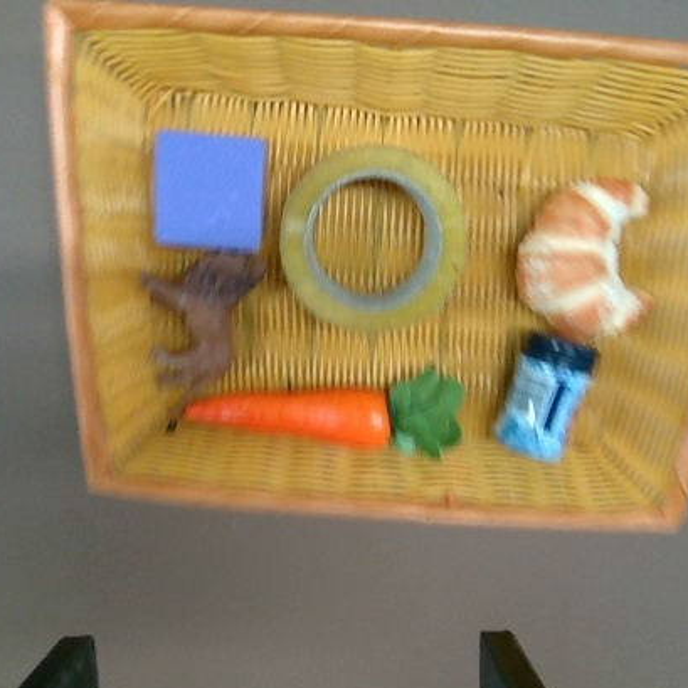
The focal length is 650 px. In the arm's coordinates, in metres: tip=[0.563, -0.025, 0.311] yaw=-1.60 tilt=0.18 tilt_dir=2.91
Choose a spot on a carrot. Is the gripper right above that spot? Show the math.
Carrot: pixel (335, 416)
Where the gripper would land: (329, 365)
Offset right in the picture ≈ 0.005 m
Offset up in the picture ≈ -0.028 m
Picture right, in the arm's axes = (cos(yaw), sin(yaw)) = (cos(-1.60), sin(-1.60)) = (-0.029, -1.000)
Picture up, in the arm's axes = (-sin(yaw), cos(yaw)) = (1.000, -0.029)
Move = offset right * picture right + offset up * picture up = 0.005 * (-0.029, -1.000) + (-0.028) * (1.000, -0.029) = (-0.028, -0.004) m
Goal = tip + move = (0.563, -0.025) + (-0.028, -0.004) = (0.535, -0.029) m
Length of the move = sqrt((-0.028)^2 + (-0.004)^2) = 0.028 m
Lined up (within 0.02 m)? 0.028 >= 0.02, so no
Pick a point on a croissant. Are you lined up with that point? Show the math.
Croissant: pixel (571, 285)
Where the gripper would land: (329, 365)
Offset right in the picture ≈ 0.149 m
Offset up in the picture ≈ 0.060 m
Picture right, in the arm's axes = (cos(yaw), sin(yaw)) = (cos(-1.60), sin(-1.60)) = (-0.029, -1.000)
Picture up, in the arm's axes = (-sin(yaw), cos(yaw)) = (1.000, -0.029)
Move = offset right * picture right + offset up * picture up = 0.149 * (-0.029, -1.000) + 0.060 * (1.000, -0.029) = (0.056, -0.151) m
Goal = tip + move = (0.563, -0.025) + (0.056, -0.151) = (0.619, -0.176) m
Length of the move = sqrt(0.056^2 + (-0.151)^2) = 0.161 m
Lined up (within 0.02 m)? 0.161 >= 0.02, so no
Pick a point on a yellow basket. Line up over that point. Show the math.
Yellow basket: pixel (522, 113)
Where the gripper would land: (329, 365)
Offset right in the picture ≈ 0.120 m
Offset up in the picture ≈ 0.161 m
Picture right, in the arm's axes = (cos(yaw), sin(yaw)) = (cos(-1.60), sin(-1.60)) = (-0.029, -1.000)
Picture up, in the arm's axes = (-sin(yaw), cos(yaw)) = (1.000, -0.029)
Move = offset right * picture right + offset up * picture up = 0.120 * (-0.029, -1.000) + 0.161 * (1.000, -0.029) = (0.158, -0.125) m
Goal = tip + move = (0.563, -0.025) + (0.158, -0.125) = (0.721, -0.150) m
Length of the move = sqrt(0.158^2 + (-0.125)^2) = 0.201 m
Lined up before moving (within 0.02 m)? 0.201 >= 0.02, so no
